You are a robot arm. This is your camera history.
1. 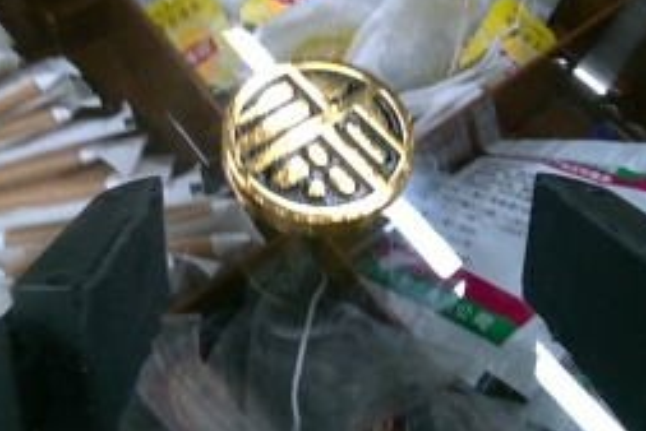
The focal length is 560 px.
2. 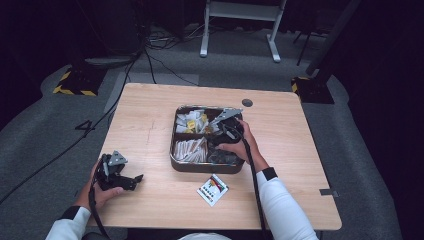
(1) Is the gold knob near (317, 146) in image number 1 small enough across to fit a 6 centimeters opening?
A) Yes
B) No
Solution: A
